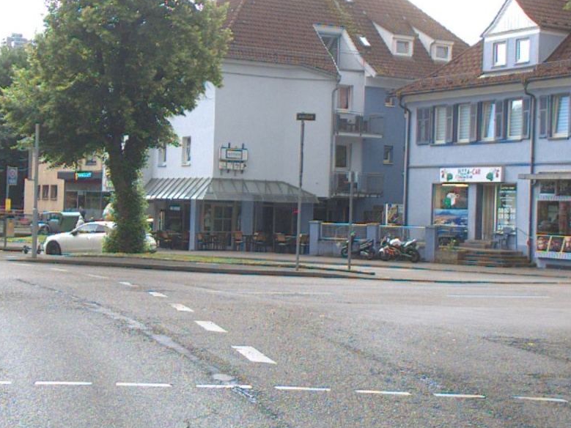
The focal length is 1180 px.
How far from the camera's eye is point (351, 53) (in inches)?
2449

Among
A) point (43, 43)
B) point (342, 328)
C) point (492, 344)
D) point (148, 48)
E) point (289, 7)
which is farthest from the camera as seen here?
point (289, 7)

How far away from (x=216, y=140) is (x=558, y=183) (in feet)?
55.4

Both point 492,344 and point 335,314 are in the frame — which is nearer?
point 492,344

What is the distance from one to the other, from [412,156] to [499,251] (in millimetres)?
8582

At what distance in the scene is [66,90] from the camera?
3813cm

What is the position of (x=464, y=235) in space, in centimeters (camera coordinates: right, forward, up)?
(773, 5199, -88)

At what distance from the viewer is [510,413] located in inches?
376

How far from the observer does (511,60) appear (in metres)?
50.2

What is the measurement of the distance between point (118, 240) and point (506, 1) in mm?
21043

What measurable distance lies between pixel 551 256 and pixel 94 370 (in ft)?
126

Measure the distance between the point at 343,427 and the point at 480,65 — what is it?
4587 centimetres

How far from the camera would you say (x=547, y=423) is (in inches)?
359

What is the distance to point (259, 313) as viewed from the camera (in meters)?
18.4

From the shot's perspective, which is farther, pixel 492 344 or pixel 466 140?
pixel 466 140

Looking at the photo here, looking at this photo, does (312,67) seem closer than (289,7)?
Yes

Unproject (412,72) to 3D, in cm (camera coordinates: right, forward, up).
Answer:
(654, 6198, 703)

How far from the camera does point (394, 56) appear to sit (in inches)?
2468

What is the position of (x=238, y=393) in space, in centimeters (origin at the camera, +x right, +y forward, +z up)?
(-39, 987, -142)

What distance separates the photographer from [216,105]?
56.3m

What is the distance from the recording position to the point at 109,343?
13.3 metres

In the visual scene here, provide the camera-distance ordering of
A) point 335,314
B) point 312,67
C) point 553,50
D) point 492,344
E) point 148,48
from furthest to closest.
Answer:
1. point 312,67
2. point 553,50
3. point 148,48
4. point 335,314
5. point 492,344

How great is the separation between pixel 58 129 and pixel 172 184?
22.2 m
